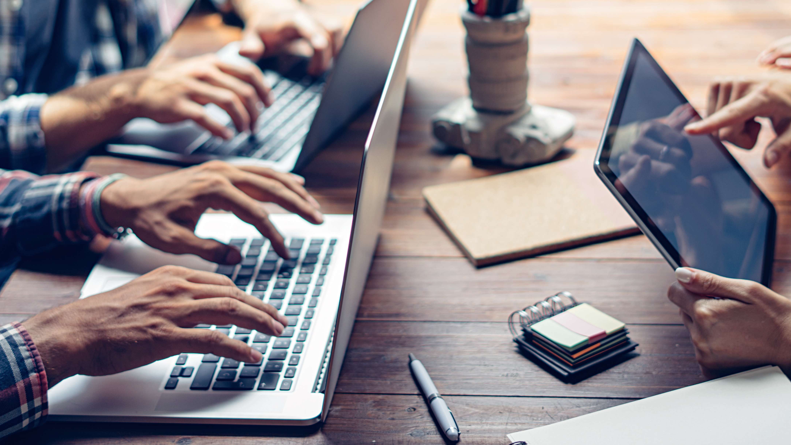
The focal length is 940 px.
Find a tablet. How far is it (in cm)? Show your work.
Position in the image: (683, 178)
Edge pixels: (619, 82), (761, 282)
Size in pixels = √((761 − 619)² + (282 − 82)²) = 245 px
True size ≈ 22.1 cm
Distance from the camera = focal length × true size ÷ size in pixels = 940 × 22.1 ÷ 245 = 84.8 cm
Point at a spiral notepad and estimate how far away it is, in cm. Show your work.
Position in the image: (570, 337)
Edge pixels: (508, 322), (631, 352)
Size in pixels = √((631 − 508)² + (352 − 322)²) = 127 px
True size ≈ 10.4 cm
Distance from the camera = focal length × true size ÷ size in pixels = 940 × 10.4 ÷ 127 = 77.0 cm
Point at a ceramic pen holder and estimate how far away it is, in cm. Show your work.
Position in the image: (500, 99)
Edge pixels: (484, 16), (512, 166)
Size in pixels = √((512 − 484)² + (166 − 16)²) = 153 px
True size ≈ 17.2 cm
Distance from the camera = focal length × true size ÷ size in pixels = 940 × 17.2 ÷ 153 = 105.7 cm
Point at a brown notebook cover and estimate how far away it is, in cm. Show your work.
Position in the image: (528, 213)
Edge pixels: (430, 213), (622, 207)
Size in pixels = √((622 − 430)² + (213 − 207)²) = 192 px
True size ≈ 19.8 cm
Distance from the camera = focal length × true size ÷ size in pixels = 940 × 19.8 ÷ 192 = 96.9 cm
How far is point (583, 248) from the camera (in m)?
0.927
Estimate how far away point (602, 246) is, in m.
0.930
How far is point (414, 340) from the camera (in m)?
0.812
